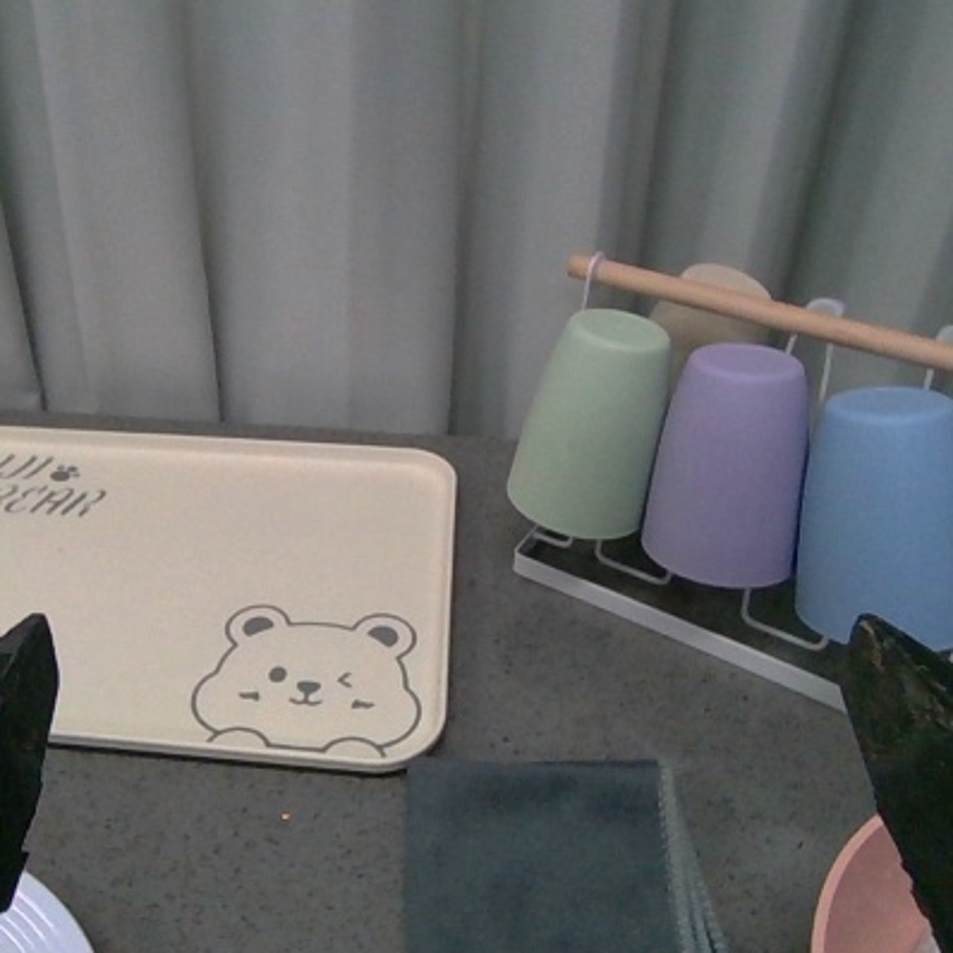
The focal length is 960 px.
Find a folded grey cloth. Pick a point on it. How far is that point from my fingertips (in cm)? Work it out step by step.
Where the fingertips would meet: at (428, 641), depth ≈ 10.0 cm
Folded grey cloth: at (544, 872), depth ≈ 38.5 cm
Ahead = object depth - fingertip depth = 38.5 - 10.0 = 28.5 cm
Right of the fingertips ≈ 7.0 cm
Down from the fingertips ≈ 15.9 cm
Straight-line distance = sqrt(ahead^2 + right^2 + down^2) = sqrt(28.5^2 + 7.0^2 + 15.9^2) = 33.4 cm
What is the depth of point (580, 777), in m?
0.42
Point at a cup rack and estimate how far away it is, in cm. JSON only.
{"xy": [851, 331], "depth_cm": 45.8}
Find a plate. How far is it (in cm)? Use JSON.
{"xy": [29, 949], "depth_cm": 34.0}
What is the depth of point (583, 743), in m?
0.46
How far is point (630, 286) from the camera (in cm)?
51.3
